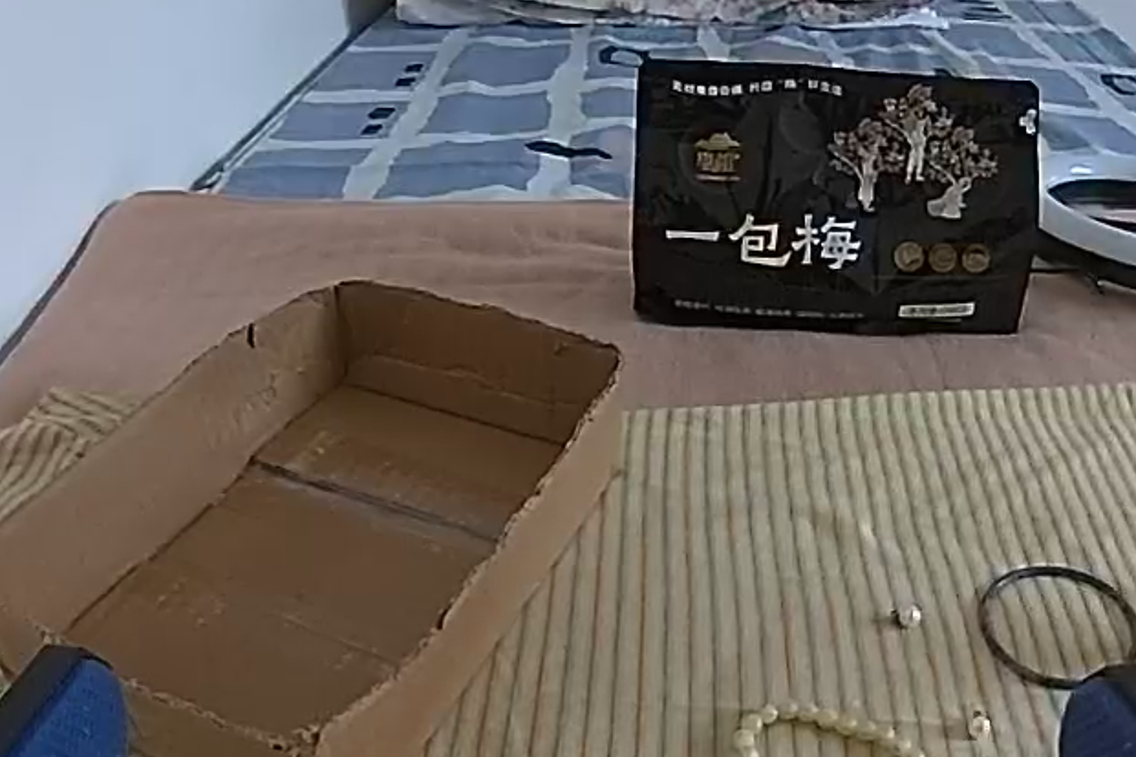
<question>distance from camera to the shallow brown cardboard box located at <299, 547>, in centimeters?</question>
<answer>47.4 centimeters.</answer>
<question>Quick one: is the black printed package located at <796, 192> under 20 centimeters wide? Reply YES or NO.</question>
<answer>YES.</answer>
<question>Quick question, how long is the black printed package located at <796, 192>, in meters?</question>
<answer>0.235 meters.</answer>
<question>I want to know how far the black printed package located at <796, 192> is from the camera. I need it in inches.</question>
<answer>24.9 inches.</answer>
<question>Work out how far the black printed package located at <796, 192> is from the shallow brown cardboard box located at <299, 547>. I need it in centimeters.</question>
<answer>34.0 centimeters.</answer>
